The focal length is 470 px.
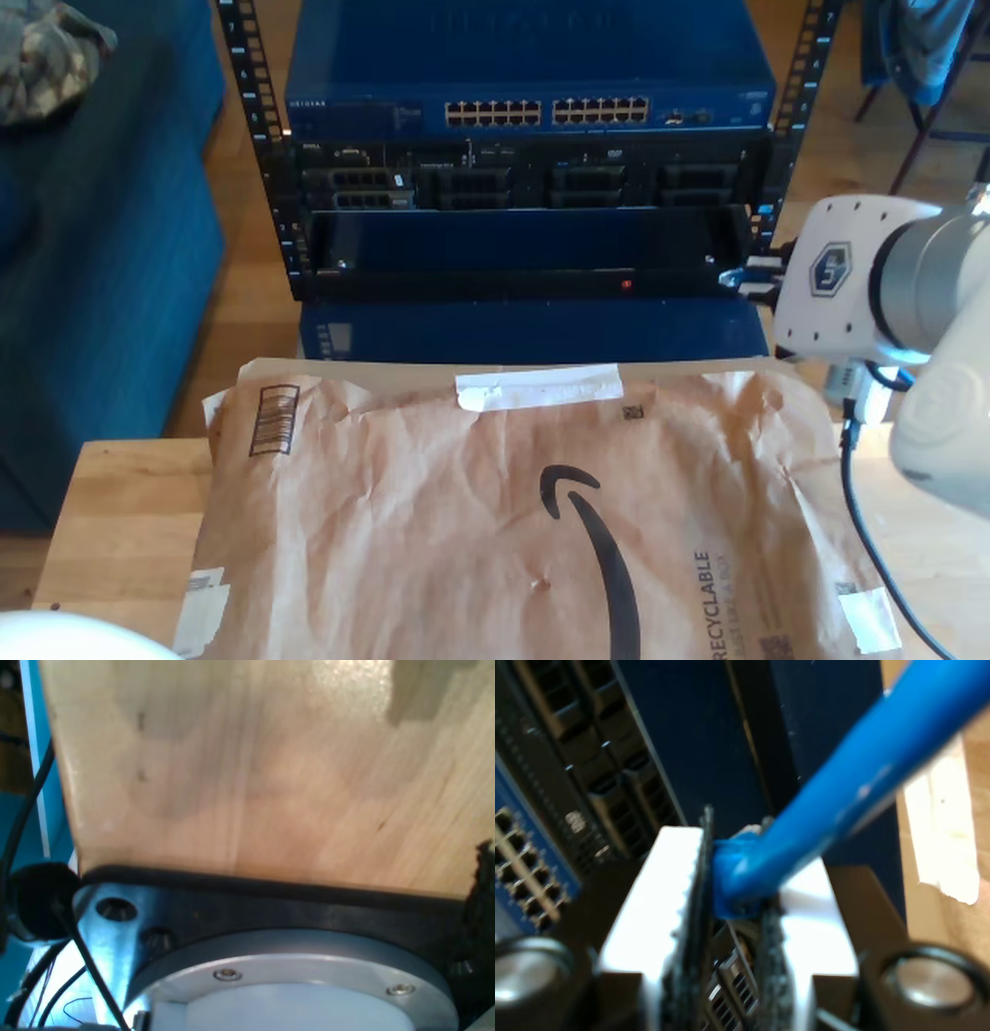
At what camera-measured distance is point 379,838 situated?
12.3 centimetres

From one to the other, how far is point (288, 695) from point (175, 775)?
0.032 meters

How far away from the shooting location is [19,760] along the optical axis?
46.18 inches

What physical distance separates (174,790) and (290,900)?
0.048m

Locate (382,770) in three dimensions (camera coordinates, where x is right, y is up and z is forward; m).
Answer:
(0.031, 0.018, 0.107)

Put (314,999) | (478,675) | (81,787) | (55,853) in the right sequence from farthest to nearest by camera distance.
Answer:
(55,853) → (314,999) → (81,787) → (478,675)

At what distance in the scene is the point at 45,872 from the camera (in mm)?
143

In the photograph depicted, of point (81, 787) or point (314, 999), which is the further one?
point (314, 999)

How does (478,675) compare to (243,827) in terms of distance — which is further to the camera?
(243,827)

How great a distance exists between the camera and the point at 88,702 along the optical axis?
9.7cm

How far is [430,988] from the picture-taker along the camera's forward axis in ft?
0.479

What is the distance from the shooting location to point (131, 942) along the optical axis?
152mm

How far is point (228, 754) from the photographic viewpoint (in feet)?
0.345

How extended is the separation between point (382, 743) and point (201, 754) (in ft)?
0.130

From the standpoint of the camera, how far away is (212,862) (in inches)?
5.15

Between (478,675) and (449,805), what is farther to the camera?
(449,805)

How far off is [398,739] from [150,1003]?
0.357 ft

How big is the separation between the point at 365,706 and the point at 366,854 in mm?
44

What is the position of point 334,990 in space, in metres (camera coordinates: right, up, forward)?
(0.027, -0.042, 0.142)

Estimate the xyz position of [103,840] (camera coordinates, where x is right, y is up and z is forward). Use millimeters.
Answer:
(-38, 2, 126)

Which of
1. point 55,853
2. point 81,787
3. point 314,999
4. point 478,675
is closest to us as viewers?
point 478,675

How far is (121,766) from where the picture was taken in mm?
108
